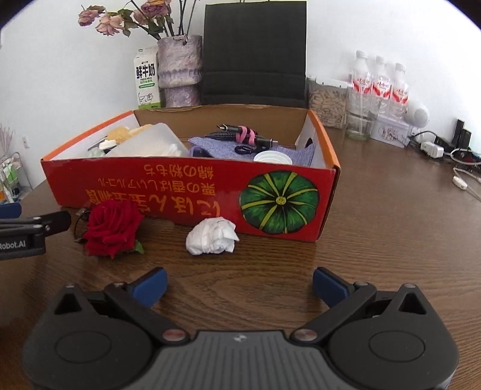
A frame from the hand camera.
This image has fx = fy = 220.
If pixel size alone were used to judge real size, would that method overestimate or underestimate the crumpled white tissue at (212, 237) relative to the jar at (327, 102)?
overestimate

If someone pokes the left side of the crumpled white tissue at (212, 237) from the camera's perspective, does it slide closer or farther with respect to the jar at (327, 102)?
closer

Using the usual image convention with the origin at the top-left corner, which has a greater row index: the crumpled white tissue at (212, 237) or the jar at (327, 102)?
the crumpled white tissue

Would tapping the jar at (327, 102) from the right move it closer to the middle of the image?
yes

